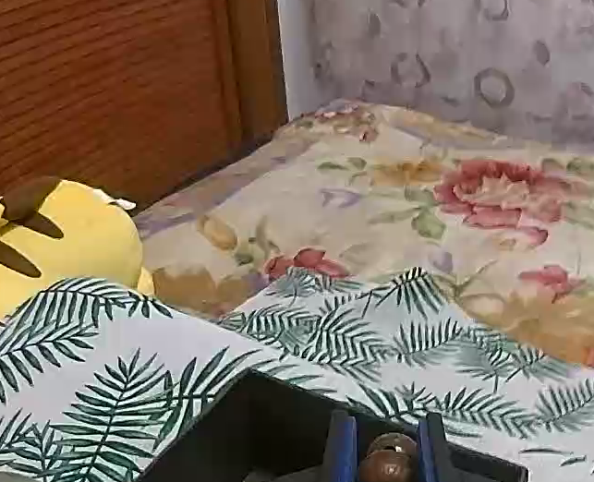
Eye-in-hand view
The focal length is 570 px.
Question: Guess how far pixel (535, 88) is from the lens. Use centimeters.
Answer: 183.2

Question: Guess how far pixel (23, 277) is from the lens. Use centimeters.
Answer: 65.0

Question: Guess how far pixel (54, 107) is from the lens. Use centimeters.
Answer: 95.1

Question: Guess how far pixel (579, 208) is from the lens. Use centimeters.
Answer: 98.2

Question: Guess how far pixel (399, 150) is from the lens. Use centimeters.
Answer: 125.4

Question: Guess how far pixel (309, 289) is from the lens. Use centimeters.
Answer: 83.4

